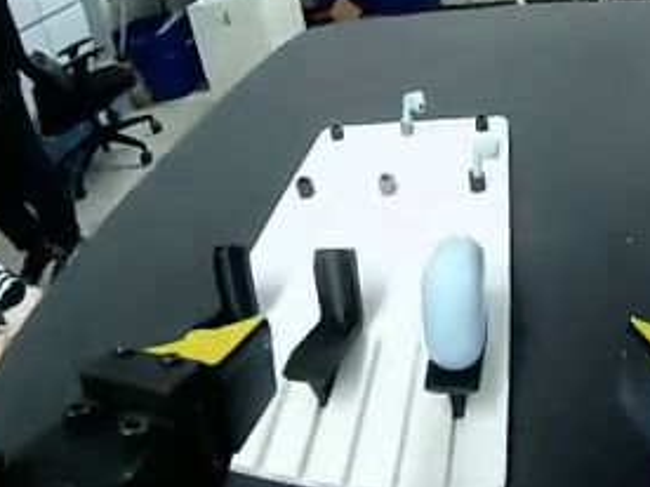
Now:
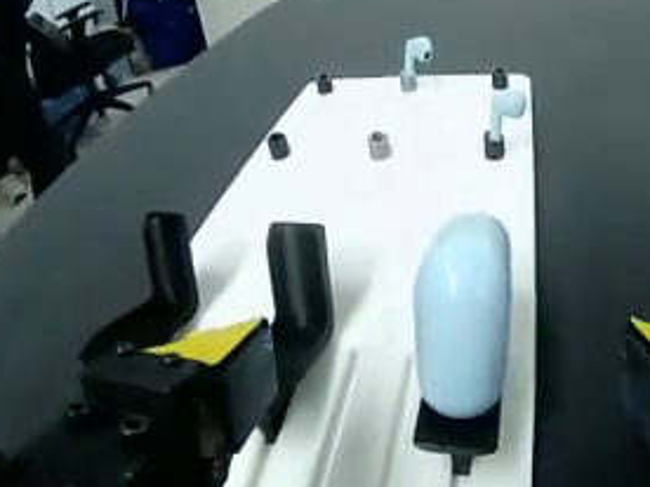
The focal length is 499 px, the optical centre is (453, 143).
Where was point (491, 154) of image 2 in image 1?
[474, 187]
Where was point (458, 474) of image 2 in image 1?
[457, 416]
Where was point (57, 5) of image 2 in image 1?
[57, 42]
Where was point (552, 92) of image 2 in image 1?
[529, 131]
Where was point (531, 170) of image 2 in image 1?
[507, 199]
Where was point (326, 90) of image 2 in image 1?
[338, 137]
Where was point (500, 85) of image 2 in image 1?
[482, 128]
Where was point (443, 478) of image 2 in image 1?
[447, 420]
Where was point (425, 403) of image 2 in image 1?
[431, 362]
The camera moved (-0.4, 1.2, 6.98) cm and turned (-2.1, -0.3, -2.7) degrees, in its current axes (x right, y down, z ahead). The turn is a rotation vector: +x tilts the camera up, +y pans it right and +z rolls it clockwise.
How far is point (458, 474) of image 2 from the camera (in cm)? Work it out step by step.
Same point in image 1: (457, 416)
Lens distortion: too large to triangulate
Estimated depth ≈ 12.0 cm
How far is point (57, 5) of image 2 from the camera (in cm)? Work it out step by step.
Same point in image 1: (57, 42)
Lens distortion: too large to triangulate
Estimated depth ≈ 238.3 cm
